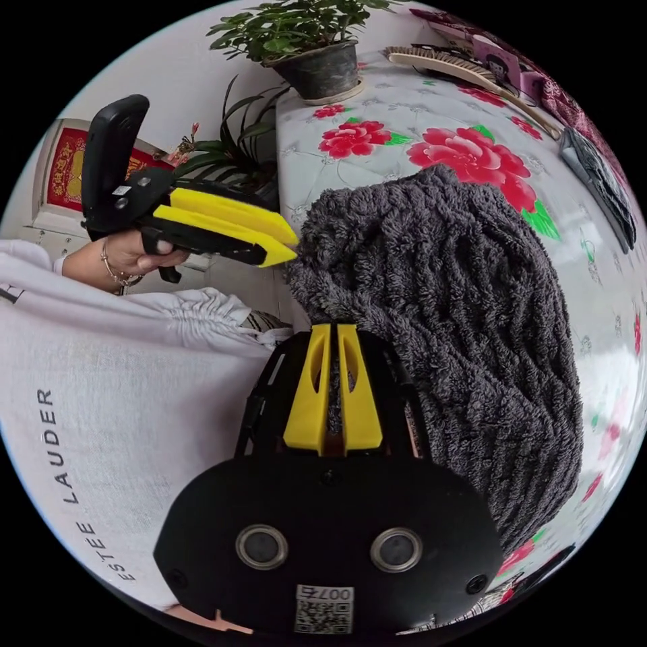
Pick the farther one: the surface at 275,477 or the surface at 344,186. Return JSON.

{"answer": "surface at 344,186"}

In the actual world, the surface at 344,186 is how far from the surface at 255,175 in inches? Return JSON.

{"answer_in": 31.9}

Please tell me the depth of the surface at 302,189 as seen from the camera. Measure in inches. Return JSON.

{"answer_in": 10.8}

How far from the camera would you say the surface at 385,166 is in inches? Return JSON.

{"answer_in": 8.8}

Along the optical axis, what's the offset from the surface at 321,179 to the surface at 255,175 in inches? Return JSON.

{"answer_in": 17.7}

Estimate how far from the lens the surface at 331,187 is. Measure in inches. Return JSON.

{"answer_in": 10.0}

